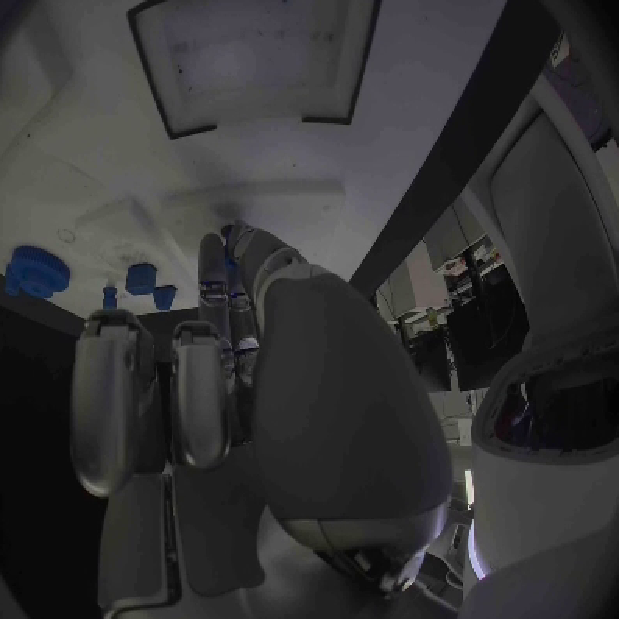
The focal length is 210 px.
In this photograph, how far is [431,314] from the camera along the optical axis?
1487 mm

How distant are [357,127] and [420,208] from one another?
0.296 feet

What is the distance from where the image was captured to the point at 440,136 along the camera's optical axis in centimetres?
9.2

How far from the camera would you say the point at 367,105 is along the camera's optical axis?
76mm

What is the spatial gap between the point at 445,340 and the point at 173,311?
1604 millimetres

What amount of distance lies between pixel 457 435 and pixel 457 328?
87.04 inches

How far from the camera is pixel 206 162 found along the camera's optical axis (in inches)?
3.38

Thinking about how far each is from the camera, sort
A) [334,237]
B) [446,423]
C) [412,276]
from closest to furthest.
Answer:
[334,237], [412,276], [446,423]

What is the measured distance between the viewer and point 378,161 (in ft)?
0.35

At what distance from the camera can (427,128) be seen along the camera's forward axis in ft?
0.29

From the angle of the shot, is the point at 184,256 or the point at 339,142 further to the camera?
the point at 184,256

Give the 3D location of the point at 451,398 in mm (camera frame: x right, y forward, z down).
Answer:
(1940, 2400, 924)

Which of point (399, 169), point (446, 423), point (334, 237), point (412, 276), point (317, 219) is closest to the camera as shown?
point (399, 169)

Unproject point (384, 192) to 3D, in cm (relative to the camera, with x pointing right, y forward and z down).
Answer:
(5.1, 12.9, -6.2)

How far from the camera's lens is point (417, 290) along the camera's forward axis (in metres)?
1.35

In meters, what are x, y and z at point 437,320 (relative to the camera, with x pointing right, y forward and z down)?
(1.114, 1.649, 0.068)

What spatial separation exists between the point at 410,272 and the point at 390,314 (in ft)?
0.97

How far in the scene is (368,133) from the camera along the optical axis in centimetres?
9.0

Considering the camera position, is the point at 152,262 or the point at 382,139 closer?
the point at 382,139

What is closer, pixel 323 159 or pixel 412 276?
pixel 323 159

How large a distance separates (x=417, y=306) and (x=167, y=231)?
1.46 metres

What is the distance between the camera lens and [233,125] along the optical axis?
59mm

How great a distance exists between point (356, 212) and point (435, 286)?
5.354ft
